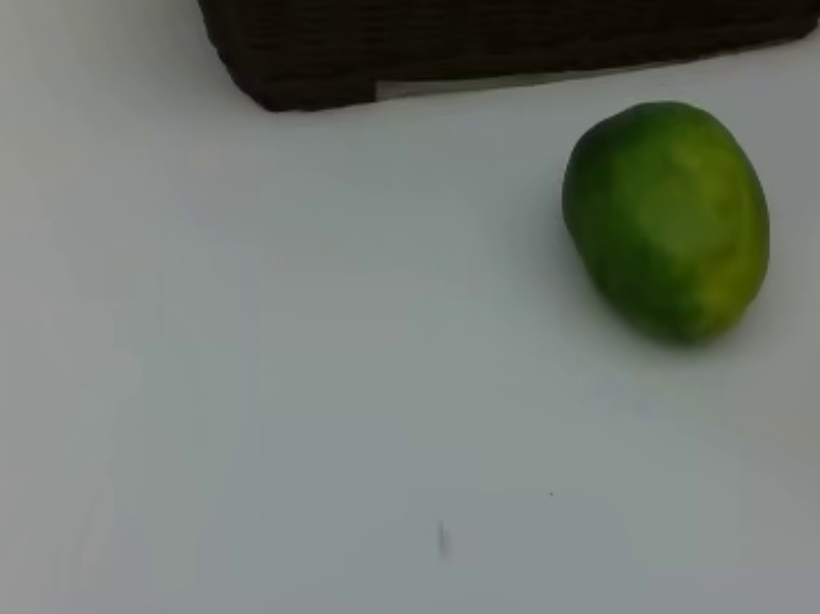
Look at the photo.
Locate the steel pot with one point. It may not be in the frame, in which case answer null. null
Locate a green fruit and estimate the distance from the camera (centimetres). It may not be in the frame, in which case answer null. [668, 220], 43.9 cm
